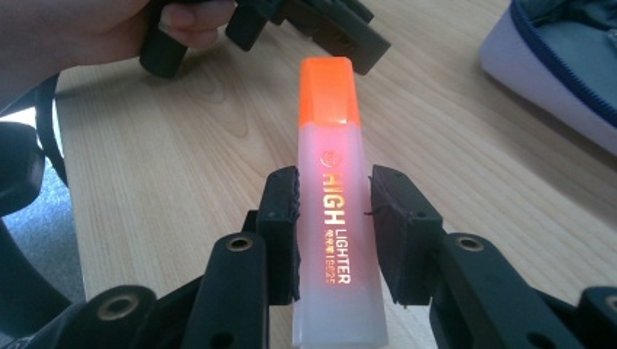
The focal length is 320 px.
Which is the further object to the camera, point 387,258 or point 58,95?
point 58,95

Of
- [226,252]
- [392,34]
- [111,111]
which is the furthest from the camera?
[392,34]

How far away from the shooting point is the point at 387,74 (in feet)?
0.688

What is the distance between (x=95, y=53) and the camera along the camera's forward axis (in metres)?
0.182

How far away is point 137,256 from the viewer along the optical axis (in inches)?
5.80

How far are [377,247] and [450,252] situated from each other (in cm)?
2.4

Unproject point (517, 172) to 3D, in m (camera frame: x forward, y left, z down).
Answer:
(0.157, -0.105, -0.001)

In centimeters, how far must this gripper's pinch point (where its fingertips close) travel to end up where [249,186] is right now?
6.6

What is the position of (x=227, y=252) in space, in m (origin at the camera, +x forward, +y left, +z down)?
(0.067, 0.017, 0.016)

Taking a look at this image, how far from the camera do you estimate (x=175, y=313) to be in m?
0.064

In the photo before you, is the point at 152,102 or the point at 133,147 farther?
the point at 152,102

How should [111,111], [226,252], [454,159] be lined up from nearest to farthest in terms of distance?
[226,252] < [454,159] < [111,111]

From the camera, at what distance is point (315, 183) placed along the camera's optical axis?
0.313ft

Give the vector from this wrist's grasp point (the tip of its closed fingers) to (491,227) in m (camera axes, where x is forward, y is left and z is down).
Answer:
(0.029, -0.074, 0.015)

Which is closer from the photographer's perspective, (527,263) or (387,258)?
(387,258)

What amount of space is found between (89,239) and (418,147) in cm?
17.5

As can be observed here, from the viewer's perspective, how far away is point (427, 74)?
20.6 cm

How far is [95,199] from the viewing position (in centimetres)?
16.9

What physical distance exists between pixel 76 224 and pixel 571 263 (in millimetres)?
230

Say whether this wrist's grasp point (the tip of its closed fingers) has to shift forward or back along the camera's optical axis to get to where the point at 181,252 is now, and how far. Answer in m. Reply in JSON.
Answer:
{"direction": "forward", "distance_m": 0.035}

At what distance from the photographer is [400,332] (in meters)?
0.119

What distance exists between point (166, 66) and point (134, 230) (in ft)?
0.354

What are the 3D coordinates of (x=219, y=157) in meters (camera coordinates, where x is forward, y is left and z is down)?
(0.179, 0.050, -0.010)

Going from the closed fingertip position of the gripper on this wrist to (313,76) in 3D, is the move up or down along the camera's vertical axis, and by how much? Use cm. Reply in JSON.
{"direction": "up", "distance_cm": 4.9}

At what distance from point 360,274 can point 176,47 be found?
180 mm

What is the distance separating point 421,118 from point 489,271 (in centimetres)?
13.7

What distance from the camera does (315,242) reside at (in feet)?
0.283
